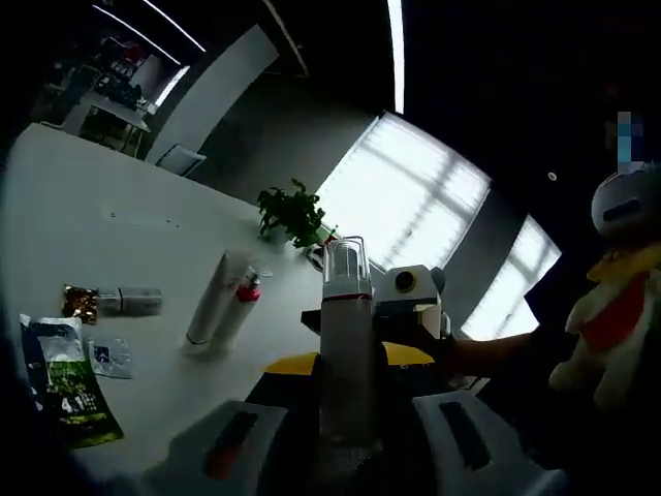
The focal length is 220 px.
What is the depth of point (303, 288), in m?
0.839
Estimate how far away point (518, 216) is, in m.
2.114
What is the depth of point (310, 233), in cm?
108.7
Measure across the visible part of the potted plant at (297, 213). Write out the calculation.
Actual span ≈ 35.9 cm
Endpoints: (258, 201), (320, 221)
Apparent span = √((320 - 258)² + (221 - 201)²) = 65 px
